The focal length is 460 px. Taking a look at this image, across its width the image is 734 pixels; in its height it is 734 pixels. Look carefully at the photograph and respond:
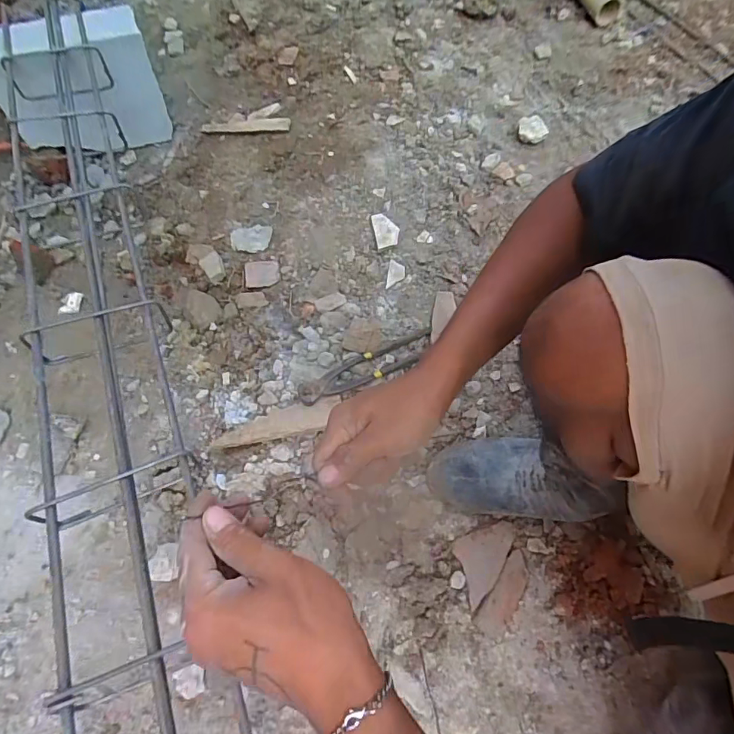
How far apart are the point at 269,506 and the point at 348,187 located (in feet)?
1.92

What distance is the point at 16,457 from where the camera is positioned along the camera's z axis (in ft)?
2.16

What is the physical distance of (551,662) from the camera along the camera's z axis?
1.736 ft

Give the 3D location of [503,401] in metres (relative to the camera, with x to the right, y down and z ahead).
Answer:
(0.198, 0.050, 0.669)

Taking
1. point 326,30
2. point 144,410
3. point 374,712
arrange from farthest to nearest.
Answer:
point 326,30 > point 144,410 > point 374,712

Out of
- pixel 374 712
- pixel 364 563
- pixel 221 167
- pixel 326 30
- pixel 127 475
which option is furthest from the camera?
pixel 326 30

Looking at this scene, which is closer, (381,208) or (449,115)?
(381,208)

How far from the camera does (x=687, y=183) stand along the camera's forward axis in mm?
262

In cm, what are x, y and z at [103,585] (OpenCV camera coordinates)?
(-32.5, 27.0, 56.9)

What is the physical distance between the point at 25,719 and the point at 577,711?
1.975ft

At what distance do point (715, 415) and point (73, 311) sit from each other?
893mm

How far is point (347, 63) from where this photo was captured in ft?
3.44

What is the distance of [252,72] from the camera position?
1055 millimetres

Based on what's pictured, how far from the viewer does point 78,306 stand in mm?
797

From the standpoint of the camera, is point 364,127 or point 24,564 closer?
point 24,564

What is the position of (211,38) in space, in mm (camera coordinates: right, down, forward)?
(-388, -820, 1151)

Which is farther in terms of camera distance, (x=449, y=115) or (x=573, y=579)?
(x=449, y=115)

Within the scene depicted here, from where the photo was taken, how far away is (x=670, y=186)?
275 millimetres

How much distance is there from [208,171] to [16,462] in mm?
621

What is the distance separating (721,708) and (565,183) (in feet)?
1.61

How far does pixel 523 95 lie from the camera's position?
3.367 ft

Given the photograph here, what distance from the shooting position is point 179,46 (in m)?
1.14

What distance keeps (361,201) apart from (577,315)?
675 mm
